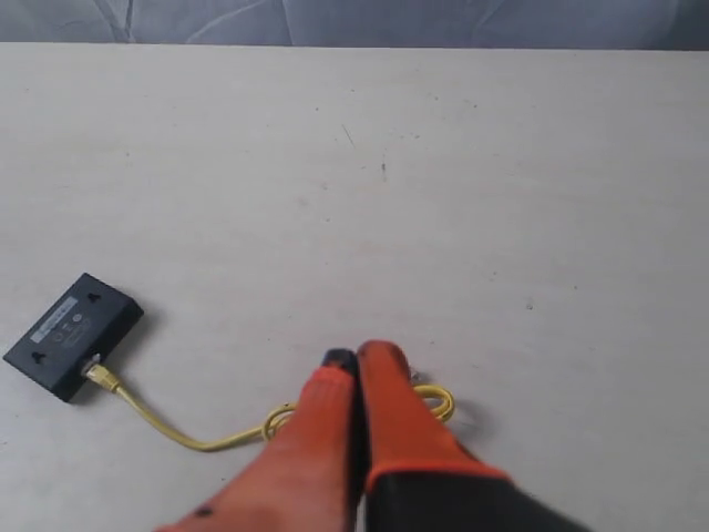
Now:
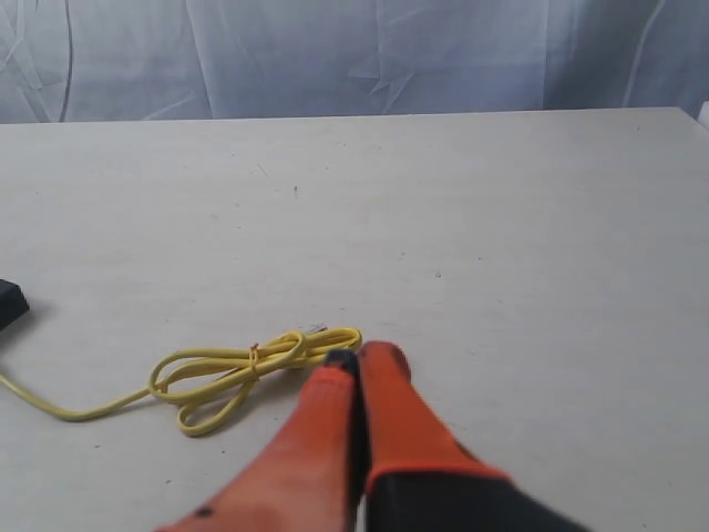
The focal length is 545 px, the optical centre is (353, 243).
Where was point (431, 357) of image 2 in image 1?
[517, 412]
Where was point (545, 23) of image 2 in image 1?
out of view
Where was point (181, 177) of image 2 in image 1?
[265, 142]
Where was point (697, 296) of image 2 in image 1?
out of view
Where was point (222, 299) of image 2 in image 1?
[316, 318]
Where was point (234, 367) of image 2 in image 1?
hidden
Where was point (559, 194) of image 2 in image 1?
[673, 196]
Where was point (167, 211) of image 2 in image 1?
[256, 191]
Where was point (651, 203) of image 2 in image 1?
out of view
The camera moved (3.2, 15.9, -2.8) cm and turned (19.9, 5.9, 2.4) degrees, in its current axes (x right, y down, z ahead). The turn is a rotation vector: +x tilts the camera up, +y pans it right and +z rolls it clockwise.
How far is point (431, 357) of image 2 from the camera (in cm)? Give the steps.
Same point in image 1: (517, 412)
Lens distortion: small
Without the rotation = (517, 412) rotated by (-19.9, -5.9, -2.4) degrees = (494, 638)
Parallax in y = 638 - 357 = 281 px
Pixels from centre = 638 - 243 = 395 px
Depth = (focal length * move down - pixels from centre * move ahead) / parallax = (545 * 15.9 - 395 * (-2.8)) / 281 = (8665.5 - (-1106)) / 281 = 9771.5 / 281 = 34.8 cm
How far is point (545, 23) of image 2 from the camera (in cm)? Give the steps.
Same point in image 1: out of view, so can't triangulate
Depth: about 69.8 cm
